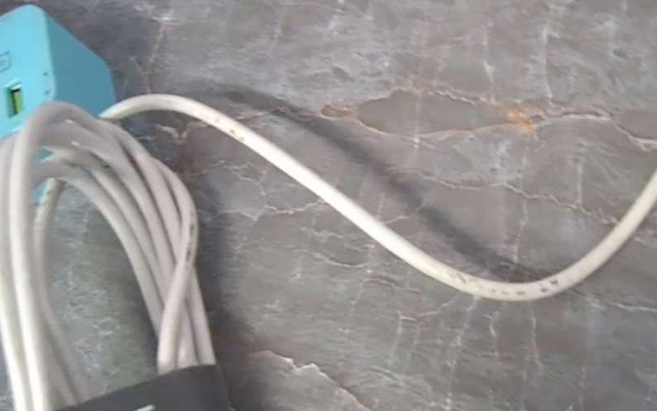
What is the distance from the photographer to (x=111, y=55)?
0.25 m

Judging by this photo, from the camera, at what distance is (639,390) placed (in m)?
0.13

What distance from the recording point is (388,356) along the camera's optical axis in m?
0.16

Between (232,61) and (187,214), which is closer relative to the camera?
(187,214)

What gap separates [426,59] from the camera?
0.19 metres

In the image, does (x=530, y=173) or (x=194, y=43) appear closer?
(x=530, y=173)

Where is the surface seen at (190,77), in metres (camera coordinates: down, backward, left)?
(-0.043, -0.229, 0.049)

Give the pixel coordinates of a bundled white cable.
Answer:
(126,315)

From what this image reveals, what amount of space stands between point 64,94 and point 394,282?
0.13 m

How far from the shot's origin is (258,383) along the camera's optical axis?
0.566 feet

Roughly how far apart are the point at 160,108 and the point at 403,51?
0.09 m

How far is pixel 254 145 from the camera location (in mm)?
183

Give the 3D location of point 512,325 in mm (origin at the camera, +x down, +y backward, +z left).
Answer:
(32, -149, -53)

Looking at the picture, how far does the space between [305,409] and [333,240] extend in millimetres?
50

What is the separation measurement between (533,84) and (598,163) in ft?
0.11

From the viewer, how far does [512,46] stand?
18.4 cm

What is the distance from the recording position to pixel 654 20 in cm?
16.8

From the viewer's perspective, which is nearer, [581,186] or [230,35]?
[581,186]
